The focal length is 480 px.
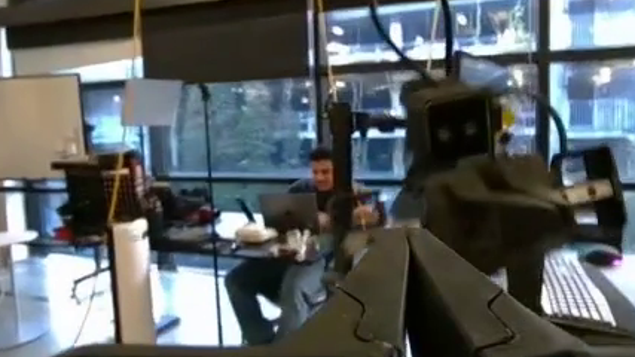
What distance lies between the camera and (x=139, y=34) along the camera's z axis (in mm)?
3762

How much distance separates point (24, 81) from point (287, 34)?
6.816 ft

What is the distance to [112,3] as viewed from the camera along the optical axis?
3.776 m

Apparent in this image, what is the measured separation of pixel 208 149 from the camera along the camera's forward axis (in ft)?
12.286

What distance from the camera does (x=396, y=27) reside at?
3230 millimetres

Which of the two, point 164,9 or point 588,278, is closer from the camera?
point 588,278

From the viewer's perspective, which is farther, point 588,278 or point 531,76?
point 531,76

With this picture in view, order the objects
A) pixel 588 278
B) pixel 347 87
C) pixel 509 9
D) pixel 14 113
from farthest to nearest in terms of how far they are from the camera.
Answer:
pixel 14 113 → pixel 347 87 → pixel 509 9 → pixel 588 278

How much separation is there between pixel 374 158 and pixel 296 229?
4.014 feet

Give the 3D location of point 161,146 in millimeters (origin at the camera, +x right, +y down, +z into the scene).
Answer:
(-1220, -256, 3932)

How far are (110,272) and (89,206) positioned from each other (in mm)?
413

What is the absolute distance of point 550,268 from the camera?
116.1 centimetres

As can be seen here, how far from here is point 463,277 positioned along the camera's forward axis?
0.076m

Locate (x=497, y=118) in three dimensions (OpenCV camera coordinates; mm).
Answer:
(113, -38, 292)

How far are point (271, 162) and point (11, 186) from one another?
217.0cm

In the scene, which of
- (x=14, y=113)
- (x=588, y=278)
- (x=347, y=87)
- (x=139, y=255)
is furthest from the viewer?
(x=14, y=113)

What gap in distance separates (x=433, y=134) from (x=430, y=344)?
0.227m

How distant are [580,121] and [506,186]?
3218 millimetres

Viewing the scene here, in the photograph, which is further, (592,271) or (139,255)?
(139,255)

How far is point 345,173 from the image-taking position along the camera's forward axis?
1152mm

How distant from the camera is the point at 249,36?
349.6 cm

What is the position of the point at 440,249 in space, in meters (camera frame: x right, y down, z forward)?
(0.023, 0.013, 0.089)

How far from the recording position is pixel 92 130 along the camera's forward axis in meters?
3.977
